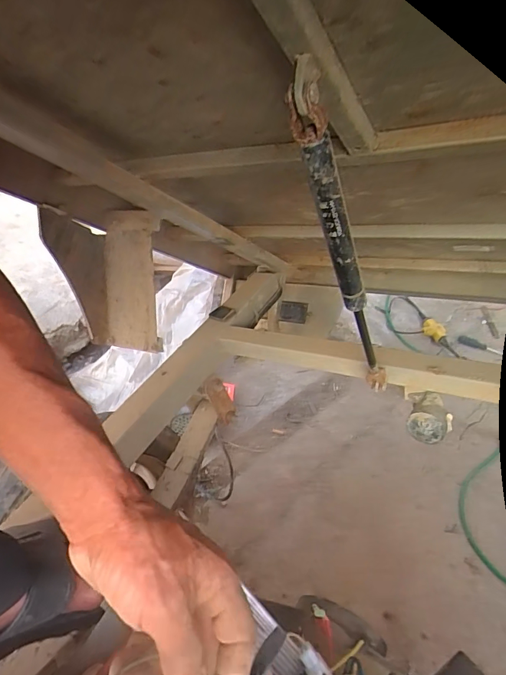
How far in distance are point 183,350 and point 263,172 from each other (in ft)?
1.069

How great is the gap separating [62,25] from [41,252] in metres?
0.397

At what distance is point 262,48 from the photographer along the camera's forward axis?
0.272m

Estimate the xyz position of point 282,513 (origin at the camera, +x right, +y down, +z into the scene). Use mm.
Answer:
(71, 417, 1000)

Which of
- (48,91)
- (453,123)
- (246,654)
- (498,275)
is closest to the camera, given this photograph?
(246,654)

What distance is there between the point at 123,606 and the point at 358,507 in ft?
2.904

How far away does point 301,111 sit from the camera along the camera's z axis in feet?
0.885

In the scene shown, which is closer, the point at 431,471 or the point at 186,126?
the point at 186,126

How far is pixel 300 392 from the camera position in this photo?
1.335 metres

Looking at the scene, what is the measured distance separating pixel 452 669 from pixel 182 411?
2.357ft

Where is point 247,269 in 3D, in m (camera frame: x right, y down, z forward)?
(-0.014, -0.165, 1.027)

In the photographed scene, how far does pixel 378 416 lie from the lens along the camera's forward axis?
1.277m

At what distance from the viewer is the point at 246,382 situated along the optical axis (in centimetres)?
136.5

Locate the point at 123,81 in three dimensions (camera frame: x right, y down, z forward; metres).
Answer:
(-0.109, -0.215, 0.354)

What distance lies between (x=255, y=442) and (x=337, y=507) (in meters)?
0.279

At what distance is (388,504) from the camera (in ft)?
3.366

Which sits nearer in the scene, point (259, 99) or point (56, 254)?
point (259, 99)

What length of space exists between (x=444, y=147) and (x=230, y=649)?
0.400 meters

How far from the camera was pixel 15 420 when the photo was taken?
0.260 meters

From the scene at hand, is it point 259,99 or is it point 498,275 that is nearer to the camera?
point 259,99

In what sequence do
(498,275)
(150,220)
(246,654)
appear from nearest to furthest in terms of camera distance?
(246,654) → (150,220) → (498,275)

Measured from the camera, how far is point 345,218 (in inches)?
13.24

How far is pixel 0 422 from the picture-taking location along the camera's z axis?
26.1cm
